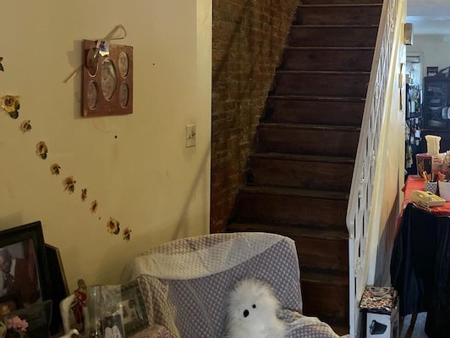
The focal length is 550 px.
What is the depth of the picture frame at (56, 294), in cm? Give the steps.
Endpoints: (54, 246), (60, 333)
Real size ≈ 28.6 cm
Size in pixels = √((60 - 54)² + (333 - 246)²) = 87 px
Distance from the camera = focal length · real size / size in pixels = 550 · 28.6 / 87 = 180.8 cm
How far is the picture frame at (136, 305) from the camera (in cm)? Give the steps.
Endpoints: (127, 283), (138, 332)
Real size ≈ 17.5 cm
Size in pixels = √((138 - 127)² + (332 - 283)²) = 50 px
Distance from the camera = focal length · real size / size in pixels = 550 · 17.5 / 50 = 192.5 cm
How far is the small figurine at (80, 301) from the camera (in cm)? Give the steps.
Endpoints: (81, 279), (76, 328)
Real size ≈ 16.0 cm
Size in pixels = √((81 - 76)² + (328 - 279)²) = 49 px
Distance from the camera = focal length · real size / size in pixels = 550 · 16.0 / 49 = 179.6 cm
